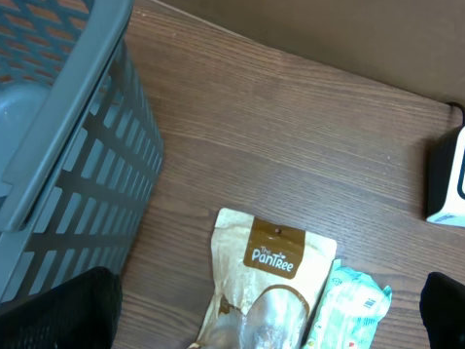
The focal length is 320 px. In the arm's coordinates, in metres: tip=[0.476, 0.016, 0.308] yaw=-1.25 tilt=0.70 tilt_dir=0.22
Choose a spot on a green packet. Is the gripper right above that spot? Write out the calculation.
Green packet: at (355, 303)
Where the gripper would land: (246, 261)
Offset right in the image: about 0.131 m
Offset up in the image: about -0.049 m
Image right, in the arm's axes = (cos(yaw), sin(yaw)) = (cos(-1.25), sin(-1.25)) = (0.315, -0.949)
Image up, in the arm's axes = (-sin(yaw), cos(yaw)) = (0.949, 0.315)
Move = offset right * image right + offset up * image up = 0.131 * (0.315, -0.949) + (-0.049) * (0.949, 0.315) = (-0.005, -0.140) m
Goal = tip + move = (0.476, 0.016) + (-0.005, -0.140) = (0.471, -0.124) m
Length of the move = sqrt((-0.005)^2 + (-0.140)^2) = 0.140 m
Lined up (within 0.02 m)? 0.140 >= 0.02, so no
